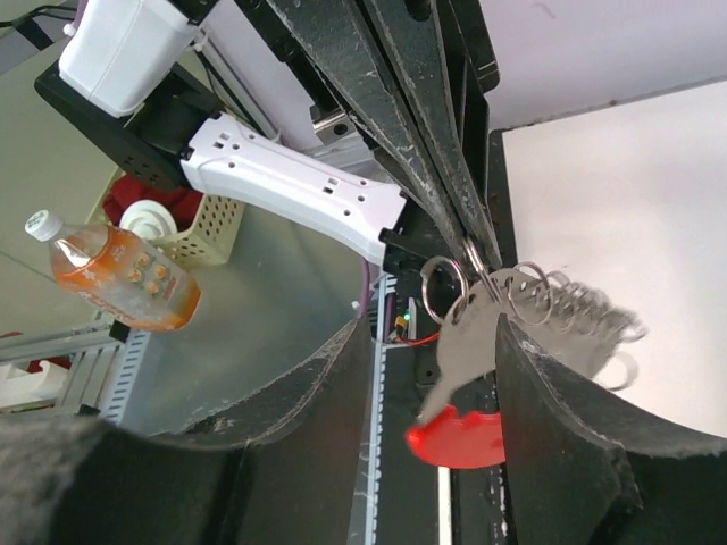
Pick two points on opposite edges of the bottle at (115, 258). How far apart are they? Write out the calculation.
Physical size ≈ 8.8 cm
Endpoints: (90, 301), (130, 233)
Size in pixels = sqrt((130 - 90)^2 + (301 - 233)^2) = 79 px
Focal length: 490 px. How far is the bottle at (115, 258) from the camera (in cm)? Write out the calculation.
Distance from the camera = focal length * physical size / size in pixels = 490 * 8.8 / 79 = 54.6 cm
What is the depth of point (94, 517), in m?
0.033
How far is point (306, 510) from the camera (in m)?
0.073
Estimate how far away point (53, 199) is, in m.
0.865
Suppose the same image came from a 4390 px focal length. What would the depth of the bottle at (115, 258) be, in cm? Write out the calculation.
Distance from the camera = focal length * physical size / size in pixels = 4390 * 8.8 / 79 = 489.0 cm
